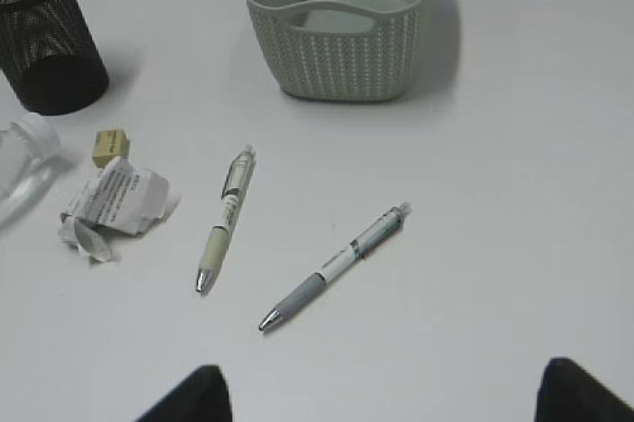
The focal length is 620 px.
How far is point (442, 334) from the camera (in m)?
0.390
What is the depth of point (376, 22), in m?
0.462
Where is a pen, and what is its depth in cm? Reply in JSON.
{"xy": [388, 224], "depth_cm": 43.8}
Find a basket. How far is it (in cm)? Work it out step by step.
Pixel: (330, 49)
Edge pixels: (263, 51), (423, 51)
Size in pixels = 423 - 263 = 160 px
True size ~ 13.0 cm
Distance = focal length * true size / size in pixels = 620 * 13.0 / 160 = 50.4 cm
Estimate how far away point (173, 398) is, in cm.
10.2
